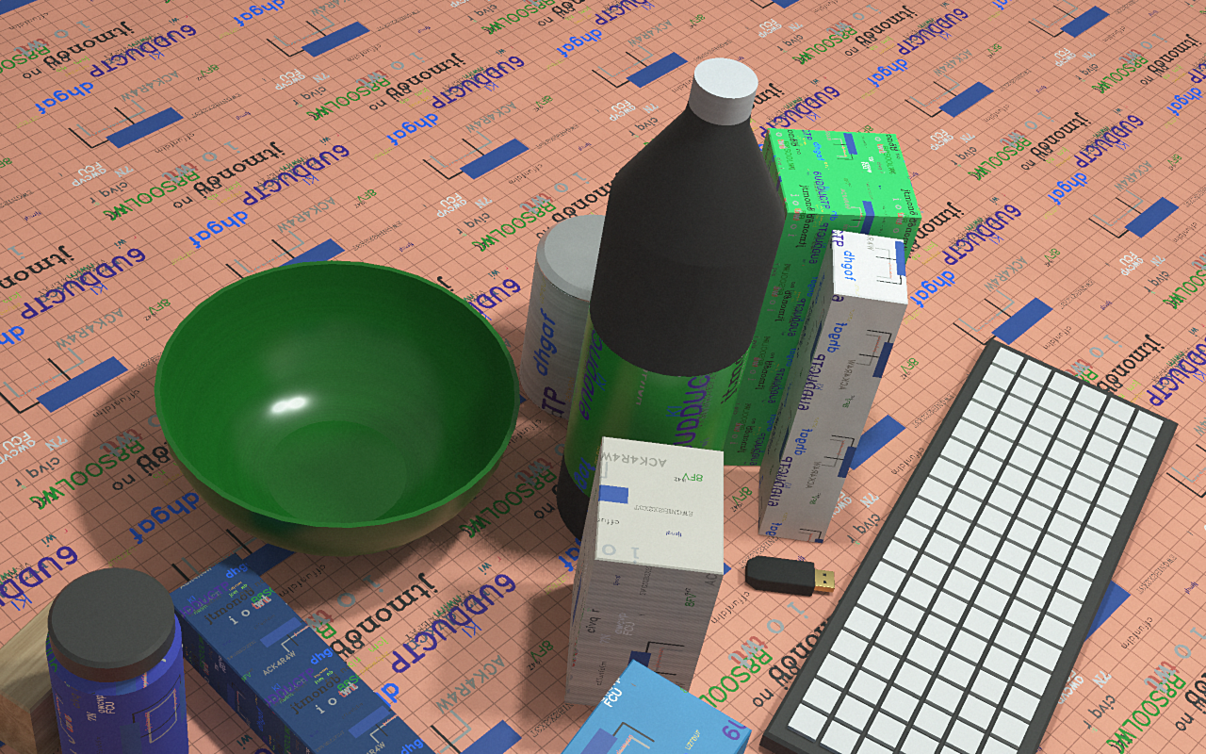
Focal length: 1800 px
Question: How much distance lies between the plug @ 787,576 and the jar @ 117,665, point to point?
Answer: Around 39.2 centimetres

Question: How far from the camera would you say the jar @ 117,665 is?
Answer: Around 79.3 centimetres

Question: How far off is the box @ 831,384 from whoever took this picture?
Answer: Around 95.6 centimetres

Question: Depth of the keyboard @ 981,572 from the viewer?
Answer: Around 103.3 centimetres

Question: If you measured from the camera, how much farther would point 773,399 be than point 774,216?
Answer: Around 16.9 centimetres

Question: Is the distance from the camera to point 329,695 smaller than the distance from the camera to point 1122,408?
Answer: Yep

